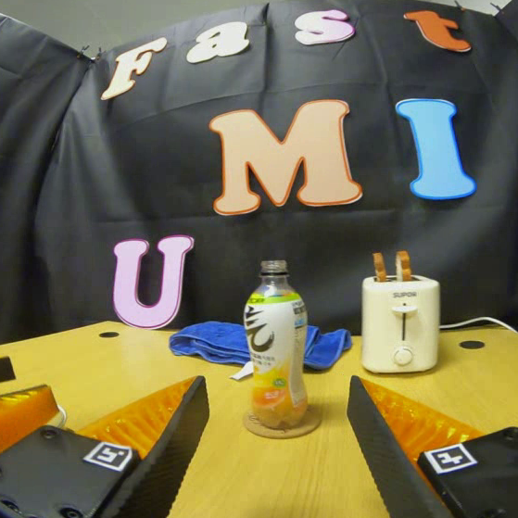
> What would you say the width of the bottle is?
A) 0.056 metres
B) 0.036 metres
A) 0.056 metres
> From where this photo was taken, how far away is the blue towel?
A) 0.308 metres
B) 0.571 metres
B) 0.571 metres
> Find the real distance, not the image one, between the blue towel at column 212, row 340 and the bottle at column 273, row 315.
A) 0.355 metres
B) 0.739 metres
A) 0.355 metres
